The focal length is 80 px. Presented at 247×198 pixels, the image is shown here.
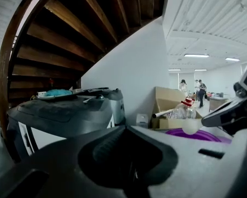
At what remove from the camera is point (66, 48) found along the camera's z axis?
2.504 ft

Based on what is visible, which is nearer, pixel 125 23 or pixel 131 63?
pixel 125 23

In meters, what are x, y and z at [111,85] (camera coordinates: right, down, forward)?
(-0.209, -0.244, 1.464)

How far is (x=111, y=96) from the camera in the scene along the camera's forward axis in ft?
3.181

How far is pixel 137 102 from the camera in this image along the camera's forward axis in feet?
4.798

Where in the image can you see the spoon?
[190,129]

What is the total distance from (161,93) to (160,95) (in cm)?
4.5

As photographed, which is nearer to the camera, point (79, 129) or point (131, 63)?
point (79, 129)

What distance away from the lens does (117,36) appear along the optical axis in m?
1.201

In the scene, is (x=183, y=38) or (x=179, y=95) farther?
(x=183, y=38)

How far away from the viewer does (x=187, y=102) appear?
69.8cm

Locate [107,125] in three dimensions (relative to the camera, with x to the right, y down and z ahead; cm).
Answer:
(-7.9, 13.5, 40.8)

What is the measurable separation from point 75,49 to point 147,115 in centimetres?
140.2

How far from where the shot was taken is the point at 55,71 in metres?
1.037

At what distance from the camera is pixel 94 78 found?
58.68 inches

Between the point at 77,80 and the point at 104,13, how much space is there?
1.340 meters

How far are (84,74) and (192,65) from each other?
19.422 feet

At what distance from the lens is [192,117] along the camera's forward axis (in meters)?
0.683
